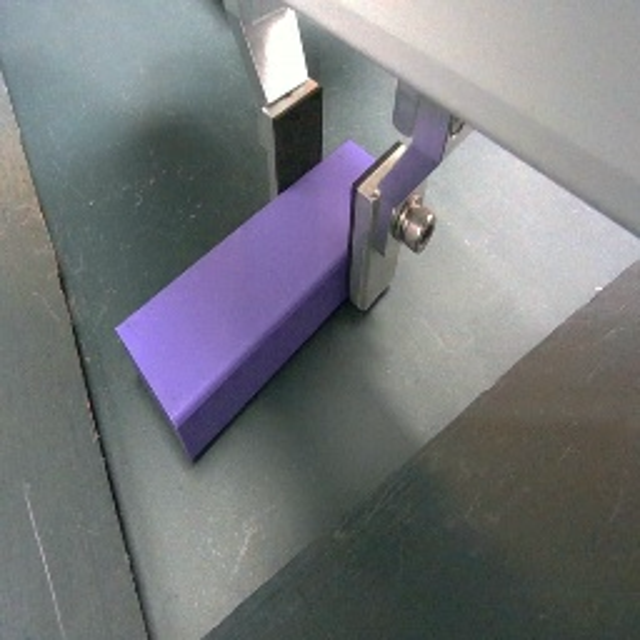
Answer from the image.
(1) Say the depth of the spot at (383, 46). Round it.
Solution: Approx. 7 cm.
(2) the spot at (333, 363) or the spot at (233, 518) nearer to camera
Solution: The spot at (233, 518).
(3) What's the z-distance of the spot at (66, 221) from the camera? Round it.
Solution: Approx. 16 cm.
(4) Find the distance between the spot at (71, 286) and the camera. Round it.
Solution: Approx. 14 cm.
